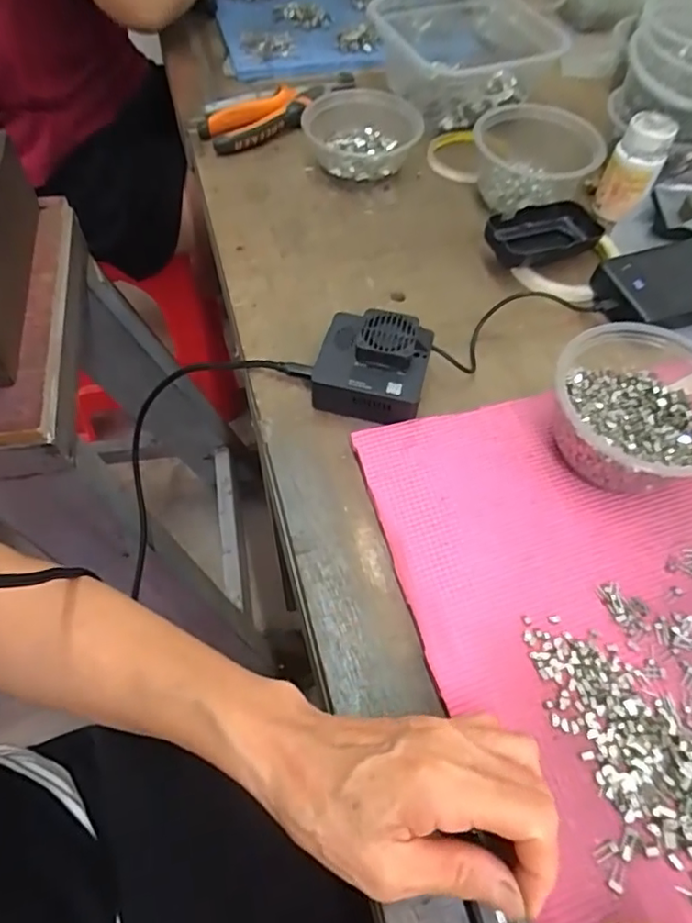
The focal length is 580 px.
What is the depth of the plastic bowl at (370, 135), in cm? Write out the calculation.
Endpoints: (300, 127), (424, 127)
True span ≈ 12.3 cm
Span in pixels = 424 − 300 = 124 px
Depth = focal length × true span / span in pixels = 580 × 12.3 / 124 = 57.5 cm
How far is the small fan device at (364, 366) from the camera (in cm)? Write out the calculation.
Endpoints: (383, 310), (359, 419)
True span ≈ 8.1 cm
Span in pixels = √((383 − 359)² + (419 − 310)²) = 112 px
Depth = focal length × true span / span in pixels = 580 × 8.1 / 112 = 41.9 cm
